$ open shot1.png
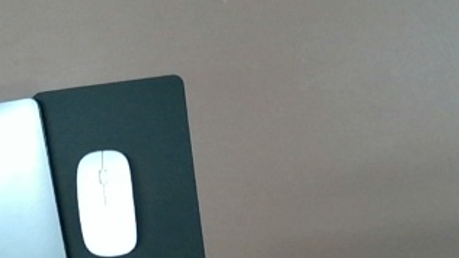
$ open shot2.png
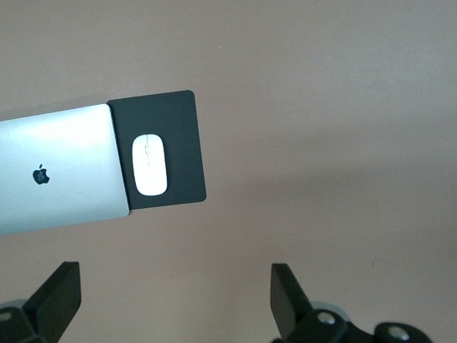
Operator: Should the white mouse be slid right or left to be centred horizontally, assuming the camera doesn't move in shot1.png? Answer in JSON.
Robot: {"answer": "right"}
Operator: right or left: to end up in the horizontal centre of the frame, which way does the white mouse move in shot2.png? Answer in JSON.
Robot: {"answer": "right"}
